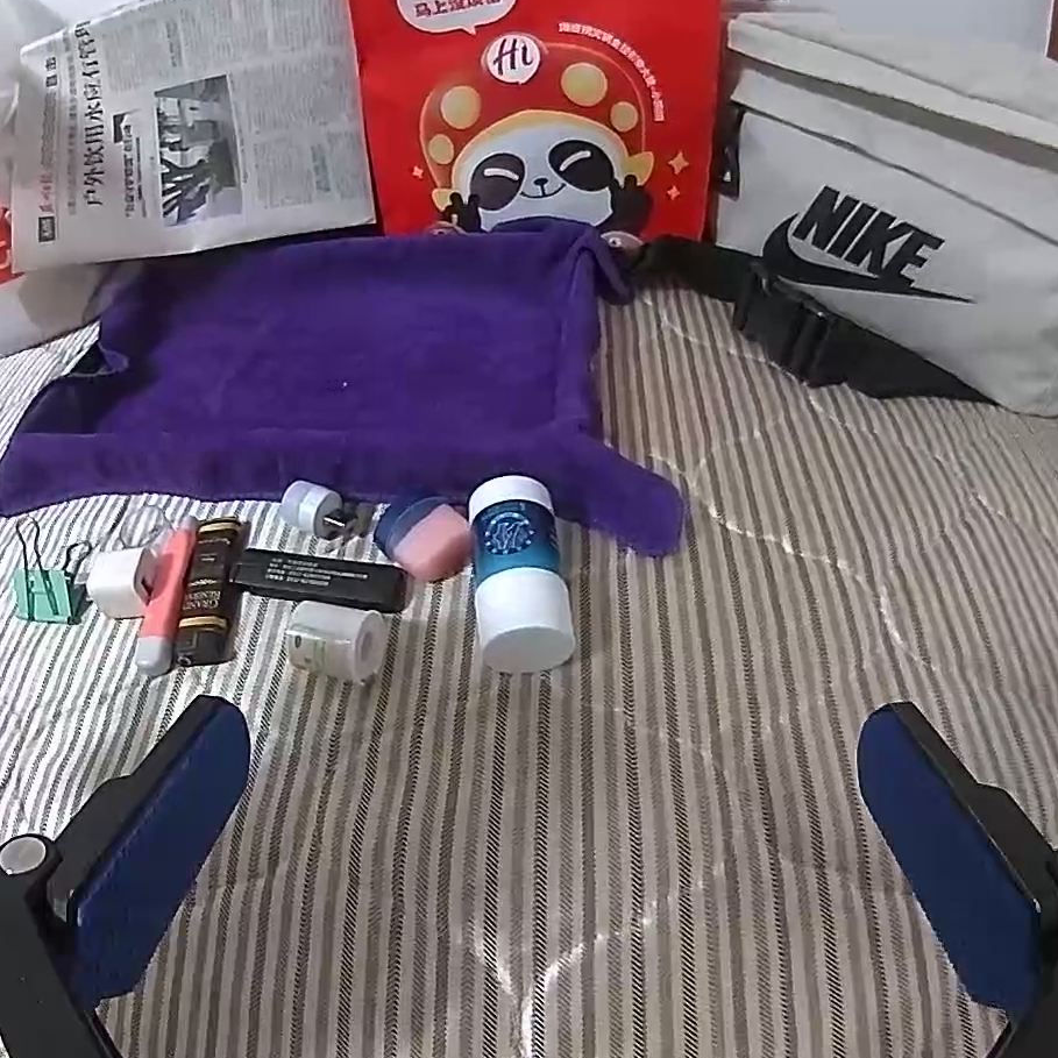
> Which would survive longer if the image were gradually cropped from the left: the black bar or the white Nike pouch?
The white Nike pouch
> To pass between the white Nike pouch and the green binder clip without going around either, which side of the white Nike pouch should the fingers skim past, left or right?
Left
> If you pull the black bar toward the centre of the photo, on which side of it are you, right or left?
Right
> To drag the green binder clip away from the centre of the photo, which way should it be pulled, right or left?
Left
